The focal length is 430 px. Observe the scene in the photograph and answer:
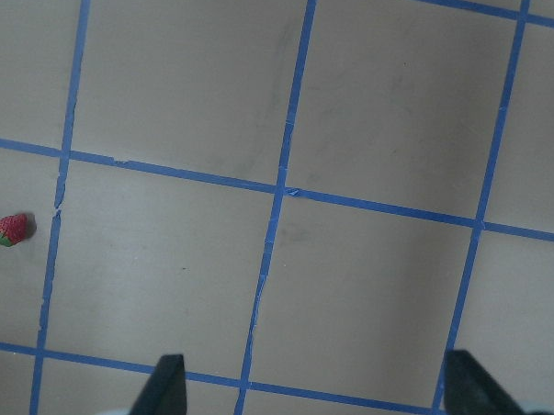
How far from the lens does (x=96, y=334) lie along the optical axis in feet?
1.627

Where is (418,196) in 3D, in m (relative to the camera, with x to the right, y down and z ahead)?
(0.164, -0.013, 0.494)

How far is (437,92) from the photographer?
484 millimetres

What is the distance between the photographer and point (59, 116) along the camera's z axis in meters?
0.475

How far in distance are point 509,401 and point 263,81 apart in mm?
421

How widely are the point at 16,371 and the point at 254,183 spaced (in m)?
0.355

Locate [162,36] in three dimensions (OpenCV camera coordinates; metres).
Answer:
(-0.127, -0.189, 0.471)

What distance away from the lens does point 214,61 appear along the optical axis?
0.475 meters

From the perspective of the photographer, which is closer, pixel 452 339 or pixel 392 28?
pixel 392 28

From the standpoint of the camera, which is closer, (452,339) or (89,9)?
(89,9)

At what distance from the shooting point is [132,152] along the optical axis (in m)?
0.481

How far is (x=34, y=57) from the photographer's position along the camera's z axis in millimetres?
469

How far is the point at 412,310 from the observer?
1.658 feet

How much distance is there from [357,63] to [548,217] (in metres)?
0.289

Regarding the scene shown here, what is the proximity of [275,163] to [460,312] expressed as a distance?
0.929 feet

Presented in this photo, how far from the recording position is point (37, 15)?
46.5 centimetres

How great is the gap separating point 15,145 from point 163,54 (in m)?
0.194

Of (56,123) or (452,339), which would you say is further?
(452,339)

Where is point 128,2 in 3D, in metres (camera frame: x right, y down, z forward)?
(-0.163, -0.225, 0.467)

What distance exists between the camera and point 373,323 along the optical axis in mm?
505

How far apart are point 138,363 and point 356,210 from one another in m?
0.312
